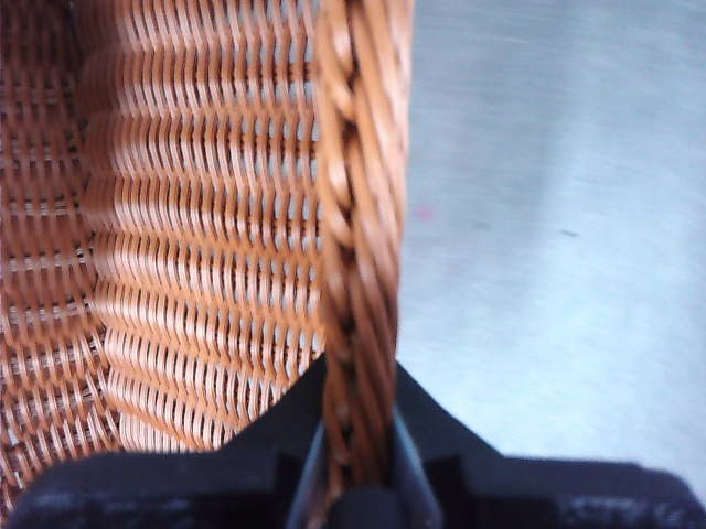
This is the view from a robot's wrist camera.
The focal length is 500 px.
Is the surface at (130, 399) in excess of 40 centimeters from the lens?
No
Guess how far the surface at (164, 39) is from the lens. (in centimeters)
About 19.5 centimeters
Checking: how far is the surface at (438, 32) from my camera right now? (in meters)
About 0.312 meters
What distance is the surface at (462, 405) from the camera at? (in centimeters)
About 34.0 centimeters
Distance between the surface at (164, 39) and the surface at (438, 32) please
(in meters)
About 0.180 meters
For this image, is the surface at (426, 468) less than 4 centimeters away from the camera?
No
